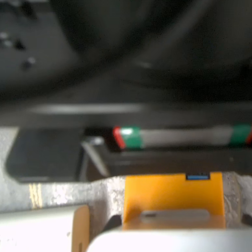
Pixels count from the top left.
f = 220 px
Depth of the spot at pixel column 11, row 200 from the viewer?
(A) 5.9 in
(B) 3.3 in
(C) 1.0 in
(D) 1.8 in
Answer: (A)
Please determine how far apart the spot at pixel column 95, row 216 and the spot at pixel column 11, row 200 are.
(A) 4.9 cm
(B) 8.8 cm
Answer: (A)
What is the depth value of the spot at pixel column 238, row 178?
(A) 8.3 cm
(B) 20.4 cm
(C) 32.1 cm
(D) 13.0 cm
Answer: (D)
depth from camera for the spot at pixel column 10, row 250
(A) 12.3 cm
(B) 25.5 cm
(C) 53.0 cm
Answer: (A)
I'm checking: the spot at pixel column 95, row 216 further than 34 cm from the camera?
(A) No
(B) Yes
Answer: (A)
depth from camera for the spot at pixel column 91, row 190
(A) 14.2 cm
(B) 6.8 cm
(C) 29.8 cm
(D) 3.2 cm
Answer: (A)
